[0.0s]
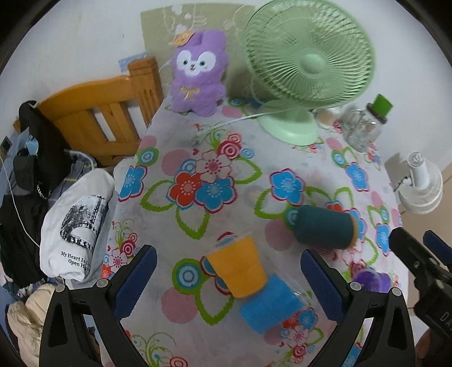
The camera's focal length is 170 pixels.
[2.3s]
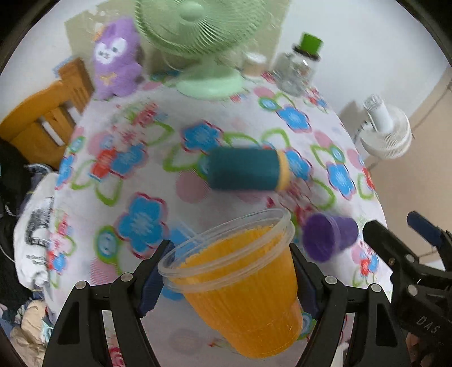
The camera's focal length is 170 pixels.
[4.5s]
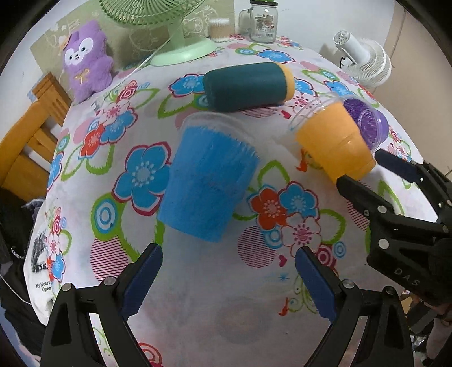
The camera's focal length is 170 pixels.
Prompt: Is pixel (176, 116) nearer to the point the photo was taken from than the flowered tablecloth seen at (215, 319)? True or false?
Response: False

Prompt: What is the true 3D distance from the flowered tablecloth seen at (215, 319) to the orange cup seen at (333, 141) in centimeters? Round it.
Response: 19

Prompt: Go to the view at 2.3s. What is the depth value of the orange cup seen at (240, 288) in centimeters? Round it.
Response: 6

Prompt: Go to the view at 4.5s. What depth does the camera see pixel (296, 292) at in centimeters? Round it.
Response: 13

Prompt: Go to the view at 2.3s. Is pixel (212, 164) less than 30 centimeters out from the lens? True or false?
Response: True

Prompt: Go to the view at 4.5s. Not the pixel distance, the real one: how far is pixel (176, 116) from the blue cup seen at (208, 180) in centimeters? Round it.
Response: 16

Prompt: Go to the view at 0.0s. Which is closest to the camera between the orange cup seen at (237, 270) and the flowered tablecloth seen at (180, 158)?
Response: orange cup

